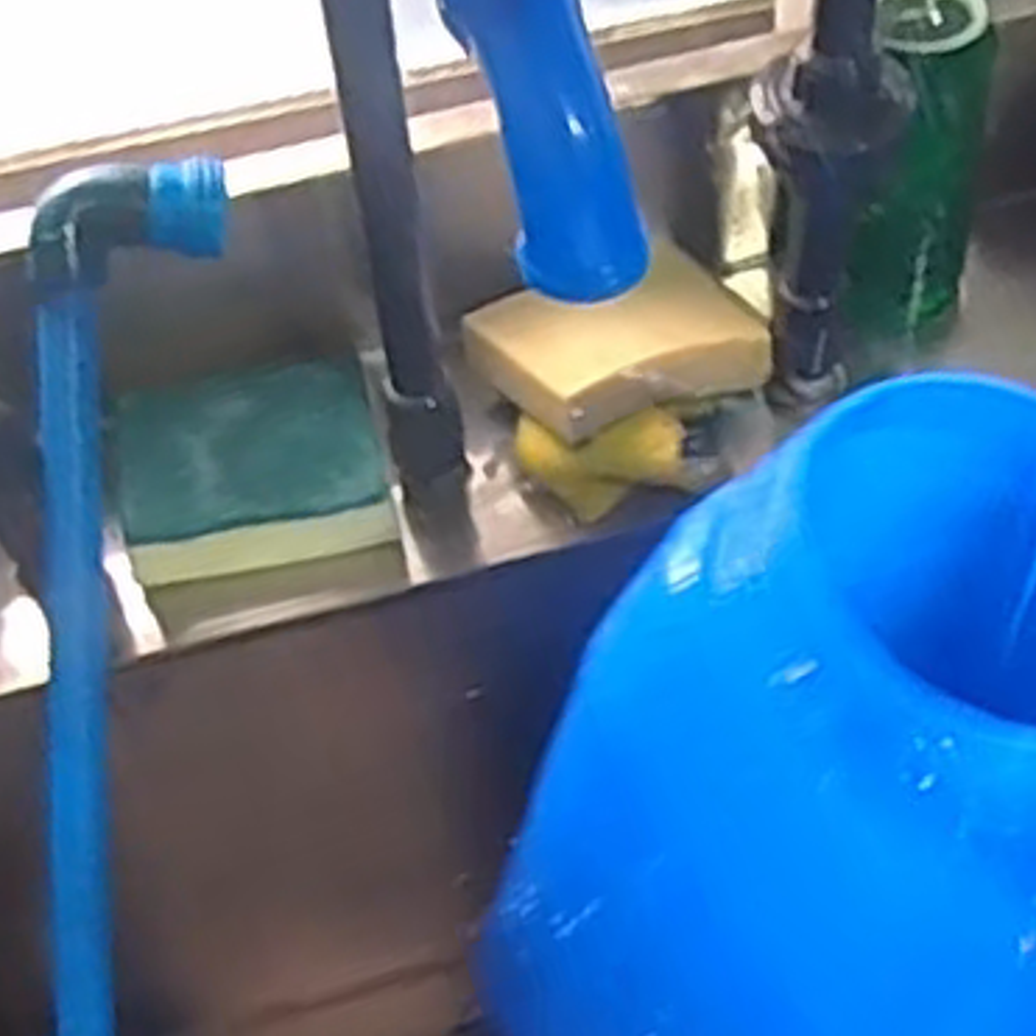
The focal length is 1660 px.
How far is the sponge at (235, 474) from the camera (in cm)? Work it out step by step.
Edges: (109, 500), (383, 445)
Real size ≈ 10.5 cm
Apparent size = √((383 - 109)² + (500 - 445)²) = 279 px
Depth = focal length × real size / apparent size = 1660 × 10.5 / 279 = 62.5 cm
